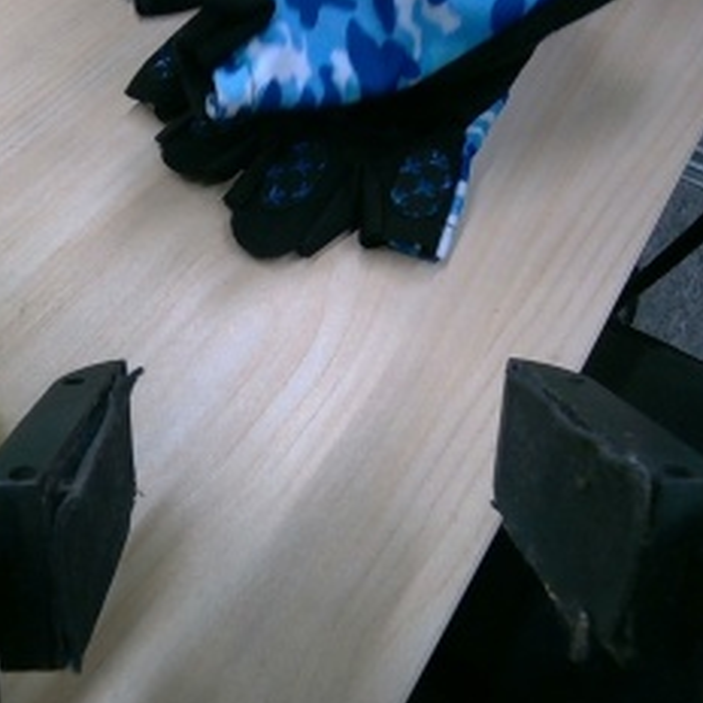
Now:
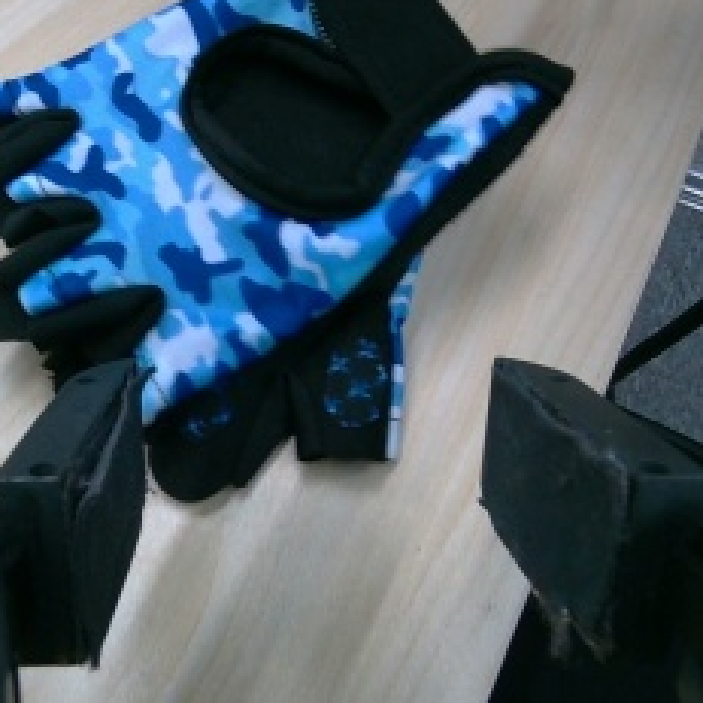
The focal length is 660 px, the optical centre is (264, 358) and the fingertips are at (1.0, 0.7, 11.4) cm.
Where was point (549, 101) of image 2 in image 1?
out of view
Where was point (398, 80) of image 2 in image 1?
out of view
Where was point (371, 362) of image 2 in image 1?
[439, 171]
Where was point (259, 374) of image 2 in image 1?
[336, 168]
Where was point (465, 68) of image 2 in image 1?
out of view
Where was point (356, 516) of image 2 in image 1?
[402, 302]
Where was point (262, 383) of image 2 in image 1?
[340, 174]
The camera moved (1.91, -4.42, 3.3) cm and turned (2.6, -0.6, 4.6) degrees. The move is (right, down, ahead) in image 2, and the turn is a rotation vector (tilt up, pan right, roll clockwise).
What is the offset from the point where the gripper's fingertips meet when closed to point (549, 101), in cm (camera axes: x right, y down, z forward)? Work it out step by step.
Same point in image 1: out of view, so can't triangulate
Estimated depth ~ 13.0 cm
Right of the camera = (x - centre x) * depth / focal length = (549 - 264) * 13.0 / 660 = 5.6 cm
Down from the camera = (y - centre y) * depth / focal length = (101 - 358) * 13.0 / 660 = -5.1 cm
Offset = (right, down, depth) - fingertips = (5.6, -5.1, 13.0) - (1.0, 0.7, 11.4) = (4.6, -5.8, 1.6) cm
Would the fingertips close on that exact spot? no
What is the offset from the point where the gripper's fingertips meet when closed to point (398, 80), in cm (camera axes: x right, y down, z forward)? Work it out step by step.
Same point in image 1: out of view, so can't triangulate
Estimated depth ~ 13.7 cm
Right of the camera = (x - centre x) * depth / focal length = (398 - 264) * 13.7 / 660 = 2.8 cm
Down from the camera = (y - centre y) * depth / focal length = (80 - 358) * 13.7 / 660 = -5.8 cm
Offset = (right, down, depth) - fingertips = (2.8, -5.8, 13.7) - (1.0, 0.7, 11.4) = (1.8, -6.5, 2.3) cm
Would the fingertips close on that exact spot? no
